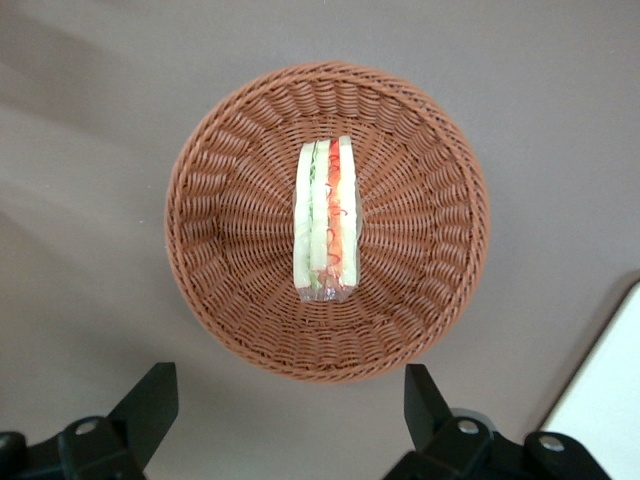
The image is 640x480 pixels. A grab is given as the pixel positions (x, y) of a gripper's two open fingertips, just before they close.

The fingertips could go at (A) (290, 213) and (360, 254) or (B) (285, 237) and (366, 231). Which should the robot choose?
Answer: B

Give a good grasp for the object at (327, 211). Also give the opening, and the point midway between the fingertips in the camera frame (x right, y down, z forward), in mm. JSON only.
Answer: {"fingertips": [[275, 240], [376, 226]], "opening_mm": 80, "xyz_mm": [2, -9, 305]}

